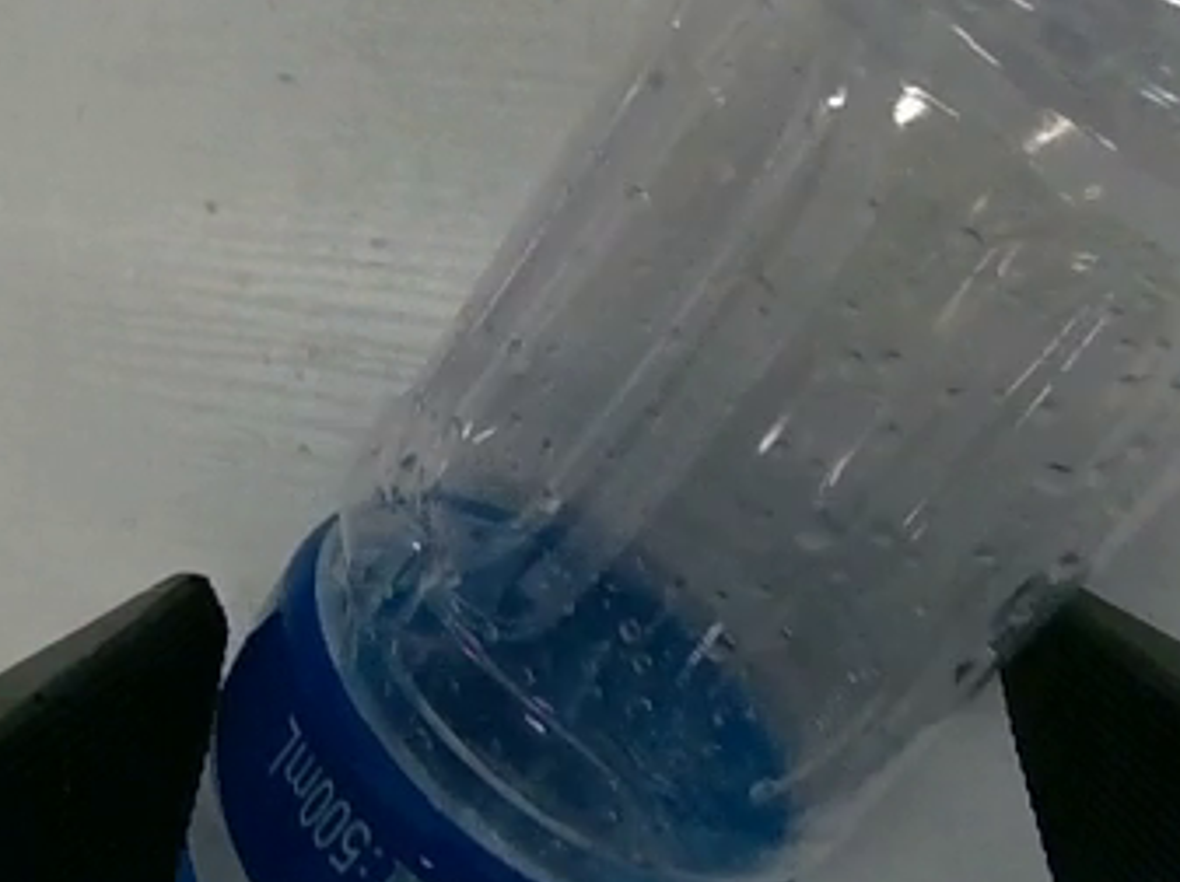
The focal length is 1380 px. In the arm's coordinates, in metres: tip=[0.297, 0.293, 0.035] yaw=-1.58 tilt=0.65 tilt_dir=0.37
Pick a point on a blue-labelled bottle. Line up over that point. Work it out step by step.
Blue-labelled bottle: at (971, 197)
Where the gripper would land: (610, 575)
Offset right in the image ~ 0.035 m
Offset up in the image ~ 0.038 m
Image right, in the arm's axes = (cos(yaw), sin(yaw)) = (cos(-1.58), sin(-1.58)) = (-0.009, -1.000)
Image up, in the arm's axes = (-sin(yaw), cos(yaw)) = (1.000, -0.009)
Move = offset right * image right + offset up * image up = 0.035 * (-0.009, -1.000) + 0.038 * (1.000, -0.009) = (0.038, -0.035) m
New position = tip + move = (0.297, 0.293) + (0.038, -0.035) = (0.335, 0.258) m
Distance to move = sqrt(0.038**2 + (-0.035)**2) = 0.052 m
Lined up already (within 0.02 m)? 0.052 >= 0.02, so no
